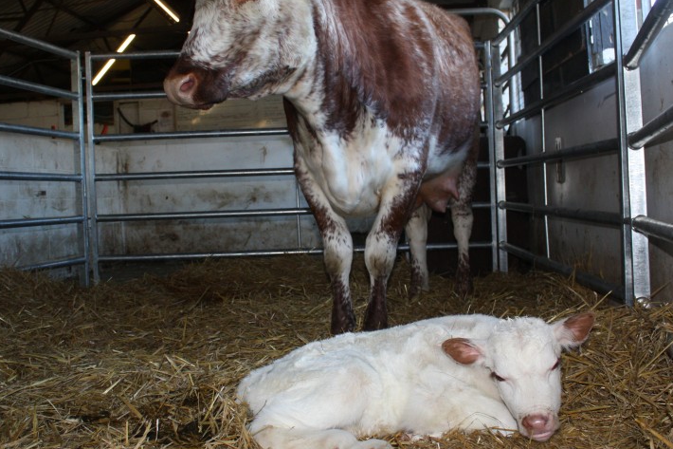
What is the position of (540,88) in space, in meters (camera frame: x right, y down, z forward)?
(1.44, -0.96, 4.93)

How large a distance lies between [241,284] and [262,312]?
3.87 feet

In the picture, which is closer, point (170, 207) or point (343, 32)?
point (343, 32)

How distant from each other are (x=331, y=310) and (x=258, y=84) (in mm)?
1518

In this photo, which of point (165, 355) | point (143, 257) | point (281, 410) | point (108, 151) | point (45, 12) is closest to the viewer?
point (281, 410)

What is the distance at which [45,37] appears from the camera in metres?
15.8

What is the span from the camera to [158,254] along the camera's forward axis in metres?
6.12

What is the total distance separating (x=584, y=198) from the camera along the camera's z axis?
4422 mm

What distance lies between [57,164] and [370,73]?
4.46m

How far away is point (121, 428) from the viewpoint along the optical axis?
93.0 inches

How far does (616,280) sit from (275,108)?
1167 cm

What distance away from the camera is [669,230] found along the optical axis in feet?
7.76

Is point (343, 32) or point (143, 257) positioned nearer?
point (343, 32)

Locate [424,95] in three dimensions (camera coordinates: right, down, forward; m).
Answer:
(0.50, -0.74, 3.96)

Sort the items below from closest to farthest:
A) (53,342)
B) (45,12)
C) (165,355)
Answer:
(165,355) → (53,342) → (45,12)

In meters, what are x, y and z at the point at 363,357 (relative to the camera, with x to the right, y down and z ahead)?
(0.09, 0.47, 2.47)

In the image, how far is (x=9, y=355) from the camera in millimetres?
3290

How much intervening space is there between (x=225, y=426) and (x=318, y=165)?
188cm

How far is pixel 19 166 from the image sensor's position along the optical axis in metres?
6.33

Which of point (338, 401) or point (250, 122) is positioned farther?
point (250, 122)

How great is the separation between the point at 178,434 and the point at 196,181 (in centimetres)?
649

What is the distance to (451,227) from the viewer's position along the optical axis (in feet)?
20.5

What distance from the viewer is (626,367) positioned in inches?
102
